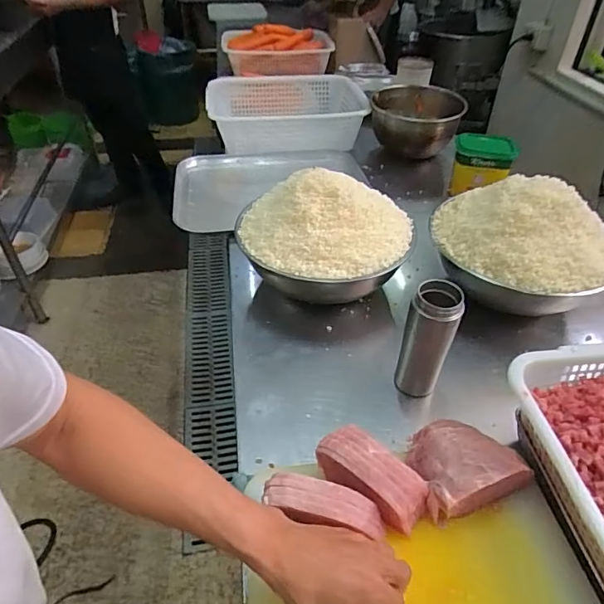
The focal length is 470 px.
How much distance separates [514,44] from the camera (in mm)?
2025

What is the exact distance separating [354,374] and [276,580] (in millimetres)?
363

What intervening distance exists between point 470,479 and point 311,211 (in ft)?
1.444

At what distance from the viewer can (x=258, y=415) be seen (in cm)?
66.7

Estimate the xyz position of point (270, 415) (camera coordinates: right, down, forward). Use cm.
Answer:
(-4.6, 16.2, 66.7)

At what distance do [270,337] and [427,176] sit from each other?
0.735m

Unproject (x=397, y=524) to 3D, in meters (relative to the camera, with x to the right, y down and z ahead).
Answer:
(0.101, 0.234, 0.488)

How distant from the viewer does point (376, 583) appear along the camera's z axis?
0.390m

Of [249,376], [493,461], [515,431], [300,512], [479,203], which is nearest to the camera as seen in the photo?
[300,512]

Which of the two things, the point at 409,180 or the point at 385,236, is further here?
the point at 409,180

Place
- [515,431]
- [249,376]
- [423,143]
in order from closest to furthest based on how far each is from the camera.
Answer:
[515,431]
[249,376]
[423,143]

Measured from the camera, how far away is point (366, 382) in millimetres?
696

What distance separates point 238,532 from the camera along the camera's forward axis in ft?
1.263

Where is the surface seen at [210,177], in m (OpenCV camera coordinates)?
(-0.239, -0.326, 1.214)

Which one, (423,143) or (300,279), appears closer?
(300,279)

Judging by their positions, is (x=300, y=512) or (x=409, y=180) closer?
(x=300, y=512)

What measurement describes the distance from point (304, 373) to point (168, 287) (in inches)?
69.65

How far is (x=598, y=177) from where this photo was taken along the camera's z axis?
164.1 centimetres

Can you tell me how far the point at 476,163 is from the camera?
3.569ft

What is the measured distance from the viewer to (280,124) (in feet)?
4.113

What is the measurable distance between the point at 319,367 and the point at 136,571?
993 millimetres

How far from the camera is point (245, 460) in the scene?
609 millimetres

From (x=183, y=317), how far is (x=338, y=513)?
1705 mm
